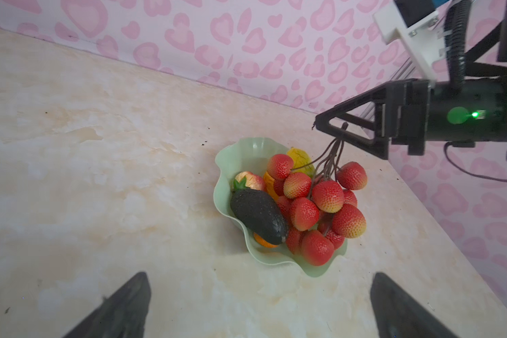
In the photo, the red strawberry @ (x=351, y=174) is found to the right of the gripper.
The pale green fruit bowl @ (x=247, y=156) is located 29.3 cm from the end effector's fingertips.
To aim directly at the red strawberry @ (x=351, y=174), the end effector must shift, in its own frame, down.
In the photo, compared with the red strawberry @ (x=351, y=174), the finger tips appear lower.
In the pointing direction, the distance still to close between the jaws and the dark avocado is 17.1 cm.
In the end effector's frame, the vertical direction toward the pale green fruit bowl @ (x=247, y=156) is down.
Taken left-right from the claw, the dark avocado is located 0.3 cm to the left.
